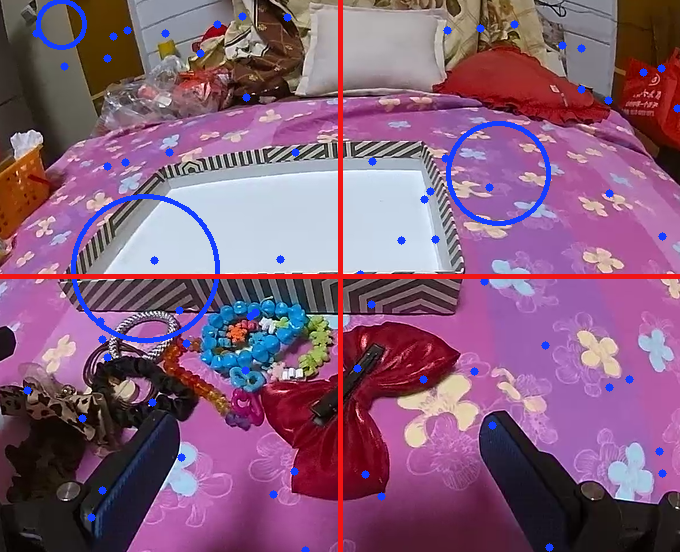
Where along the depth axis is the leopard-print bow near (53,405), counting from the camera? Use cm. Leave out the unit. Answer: 13
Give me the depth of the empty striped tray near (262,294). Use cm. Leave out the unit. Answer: 22
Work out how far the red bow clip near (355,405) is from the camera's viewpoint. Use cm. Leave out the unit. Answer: 17
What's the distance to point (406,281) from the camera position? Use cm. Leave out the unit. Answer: 21
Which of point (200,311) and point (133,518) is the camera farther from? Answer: point (200,311)
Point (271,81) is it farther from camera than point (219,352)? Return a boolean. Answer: true
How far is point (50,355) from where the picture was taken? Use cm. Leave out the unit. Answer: 23
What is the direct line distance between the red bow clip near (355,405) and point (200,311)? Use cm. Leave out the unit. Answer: 14
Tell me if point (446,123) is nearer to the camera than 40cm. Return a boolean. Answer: false
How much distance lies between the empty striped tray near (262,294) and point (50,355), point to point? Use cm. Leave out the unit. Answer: 21
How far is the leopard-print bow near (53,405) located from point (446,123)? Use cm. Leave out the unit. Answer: 62
